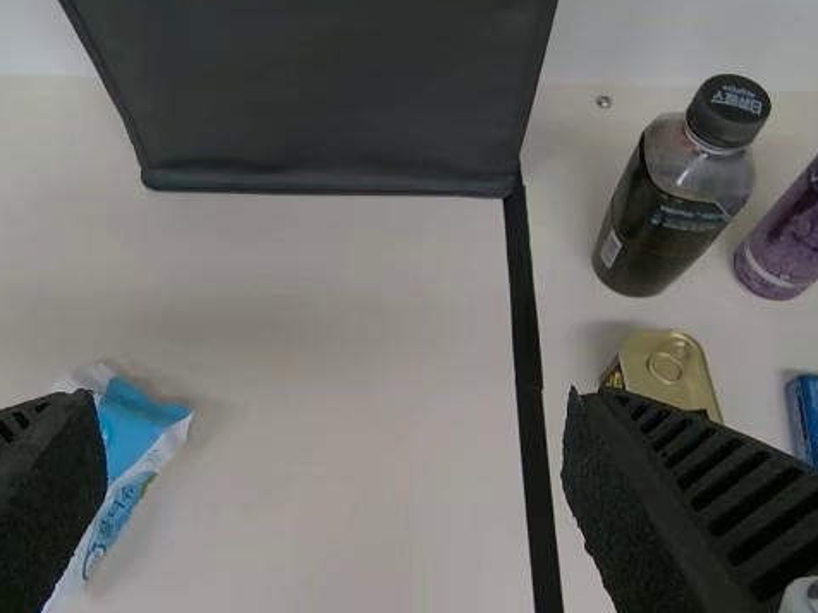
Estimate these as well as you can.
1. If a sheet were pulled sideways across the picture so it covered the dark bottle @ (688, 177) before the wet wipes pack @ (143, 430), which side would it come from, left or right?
Right
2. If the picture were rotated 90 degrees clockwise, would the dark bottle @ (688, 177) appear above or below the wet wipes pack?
Below
